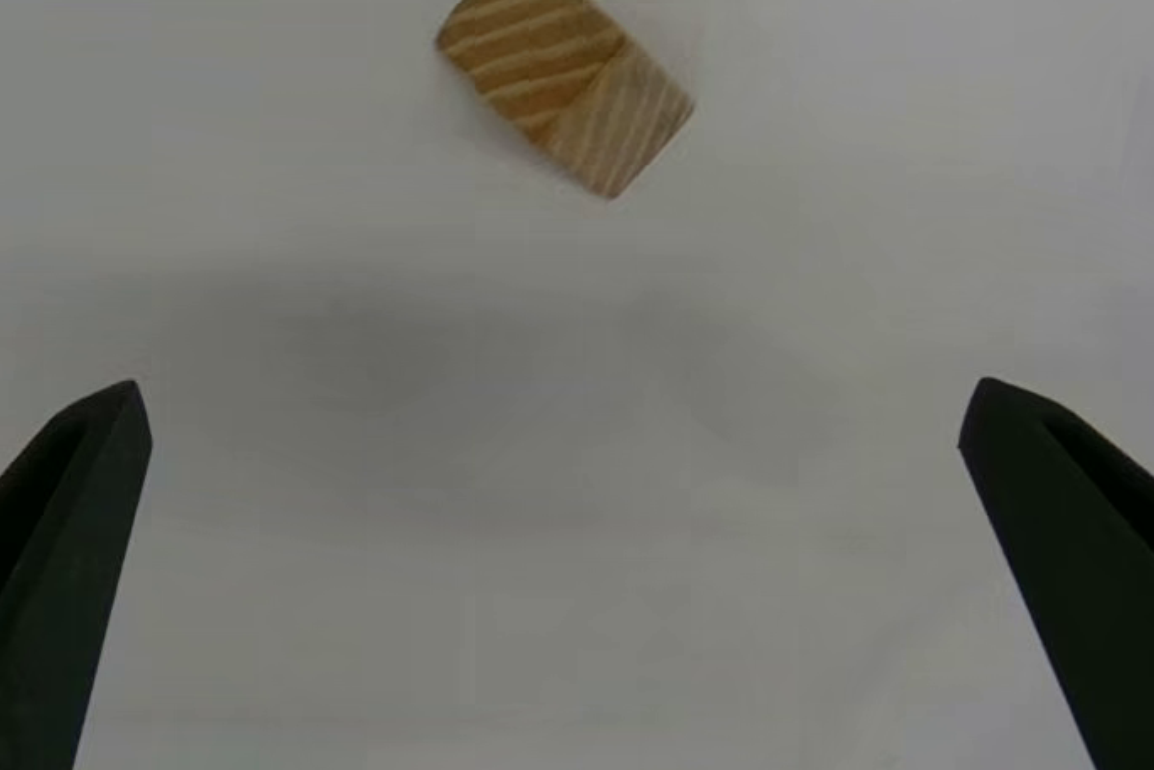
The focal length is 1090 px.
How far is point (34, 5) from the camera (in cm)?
20.2
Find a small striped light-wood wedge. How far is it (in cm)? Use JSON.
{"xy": [553, 63], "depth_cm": 19.6}
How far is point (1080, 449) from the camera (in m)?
0.106
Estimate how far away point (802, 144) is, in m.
0.220
